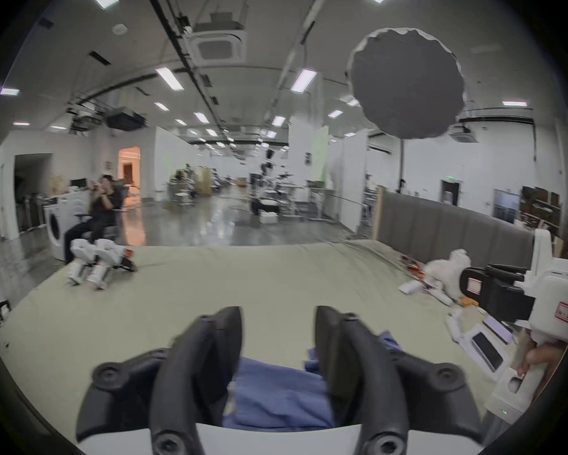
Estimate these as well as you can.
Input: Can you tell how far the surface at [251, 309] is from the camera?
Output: 504 millimeters
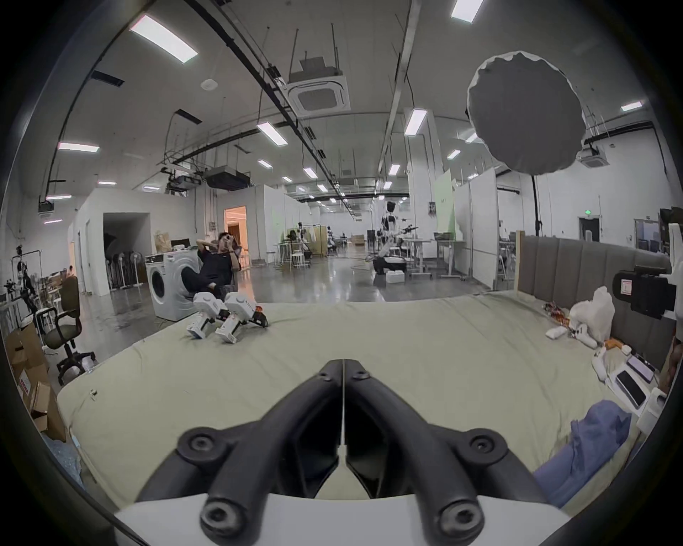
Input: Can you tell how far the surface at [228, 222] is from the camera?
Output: 6638 millimeters
